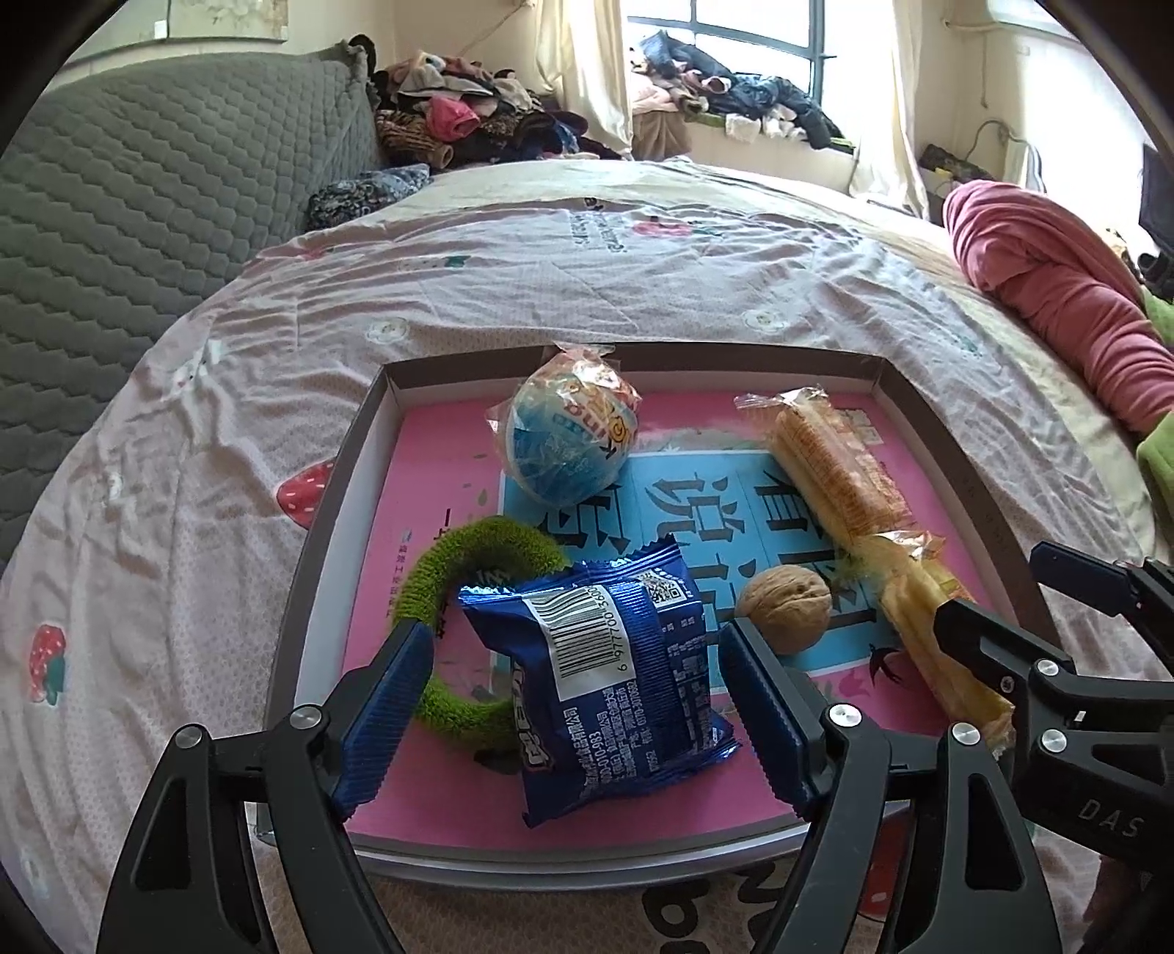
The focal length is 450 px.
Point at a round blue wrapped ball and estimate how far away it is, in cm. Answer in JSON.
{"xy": [569, 436], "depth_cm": 16.3}
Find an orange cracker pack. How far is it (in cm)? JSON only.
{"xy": [829, 461], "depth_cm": 17.3}
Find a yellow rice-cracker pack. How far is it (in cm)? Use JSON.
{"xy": [924, 632], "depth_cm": 12.4}
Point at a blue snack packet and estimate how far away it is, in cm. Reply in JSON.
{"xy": [616, 682], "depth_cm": 11.0}
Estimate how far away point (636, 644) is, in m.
0.12
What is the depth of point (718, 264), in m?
0.37
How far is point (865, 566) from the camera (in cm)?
15.7
